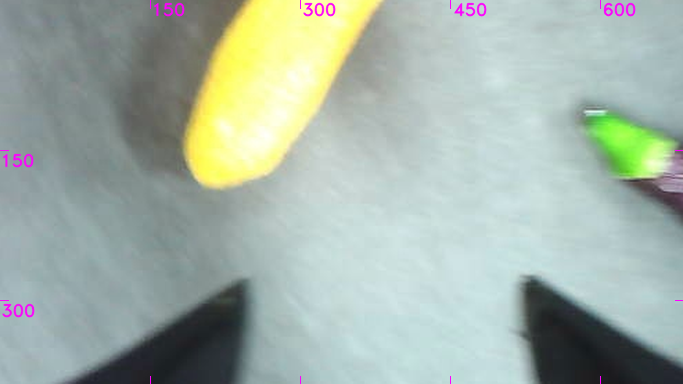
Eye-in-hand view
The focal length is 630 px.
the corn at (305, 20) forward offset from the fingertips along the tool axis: 10cm
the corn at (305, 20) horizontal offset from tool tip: 3cm left
